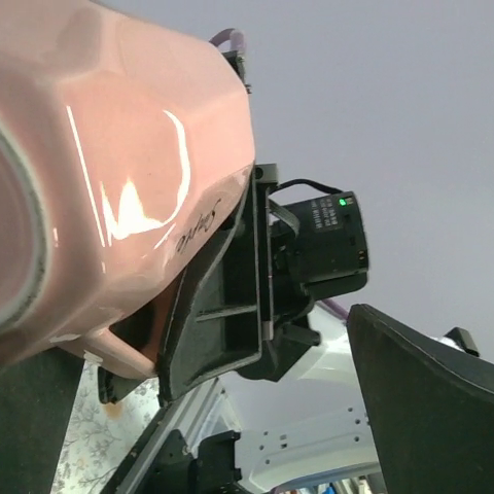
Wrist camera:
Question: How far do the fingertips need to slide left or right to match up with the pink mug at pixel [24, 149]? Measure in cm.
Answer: left: 2.6

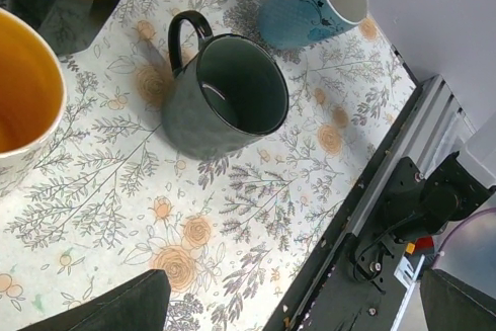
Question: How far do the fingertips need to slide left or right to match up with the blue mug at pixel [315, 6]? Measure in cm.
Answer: right: 1.3

